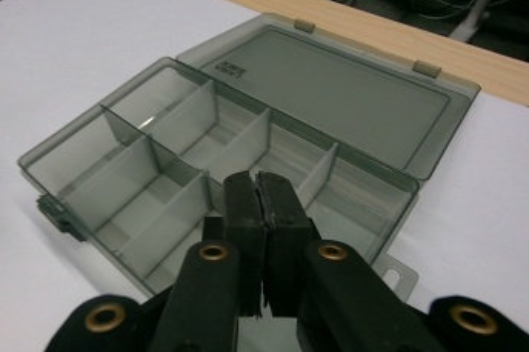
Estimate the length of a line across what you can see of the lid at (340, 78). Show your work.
Actual size ≈ 20.3 cm
Edges: (238, 27), (452, 134)
Size in the image = √((452 - 238)² + (134 - 27)²) = 239 px
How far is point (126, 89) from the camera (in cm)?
23.7
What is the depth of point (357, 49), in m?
0.294
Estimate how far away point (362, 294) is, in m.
0.057
